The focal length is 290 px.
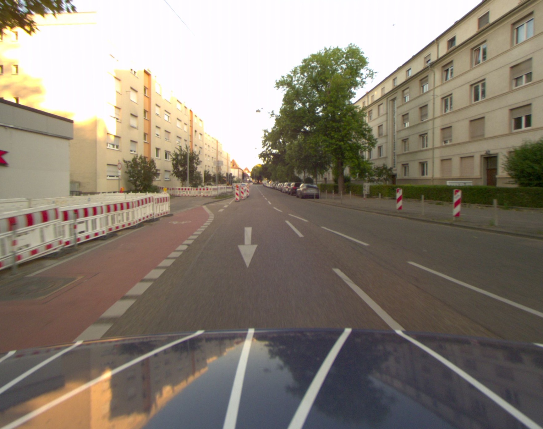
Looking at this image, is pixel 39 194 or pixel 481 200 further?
pixel 481 200

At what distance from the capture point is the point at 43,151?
36.2ft

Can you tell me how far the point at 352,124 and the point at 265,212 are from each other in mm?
17800

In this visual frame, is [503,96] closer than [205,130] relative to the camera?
Yes

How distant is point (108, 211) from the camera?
873 cm

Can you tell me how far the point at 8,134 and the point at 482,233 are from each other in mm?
16446

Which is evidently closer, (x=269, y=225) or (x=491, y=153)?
(x=269, y=225)

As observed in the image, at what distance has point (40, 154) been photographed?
1090 cm

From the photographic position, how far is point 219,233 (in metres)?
9.71

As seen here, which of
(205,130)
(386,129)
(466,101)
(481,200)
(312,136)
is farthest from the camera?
(205,130)

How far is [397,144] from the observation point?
122ft

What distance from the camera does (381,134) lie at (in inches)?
1639

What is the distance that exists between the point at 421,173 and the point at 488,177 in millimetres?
8838

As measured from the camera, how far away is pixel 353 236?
8952mm

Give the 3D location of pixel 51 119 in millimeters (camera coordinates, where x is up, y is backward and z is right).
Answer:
(3983, -11136, -9391)

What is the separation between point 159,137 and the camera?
35.0 metres

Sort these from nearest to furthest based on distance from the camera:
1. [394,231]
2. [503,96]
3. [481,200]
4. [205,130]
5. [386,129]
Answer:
[394,231] < [481,200] < [503,96] < [386,129] < [205,130]

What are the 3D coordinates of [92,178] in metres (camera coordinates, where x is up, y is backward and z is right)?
(3.11, -23.45, -15.56)

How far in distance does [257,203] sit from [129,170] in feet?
46.1

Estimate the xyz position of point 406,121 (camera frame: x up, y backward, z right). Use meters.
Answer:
(11.31, -35.00, 16.13)

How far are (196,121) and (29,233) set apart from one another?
51.6 m

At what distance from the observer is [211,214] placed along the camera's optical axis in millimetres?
15871

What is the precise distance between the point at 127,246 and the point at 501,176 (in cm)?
2559
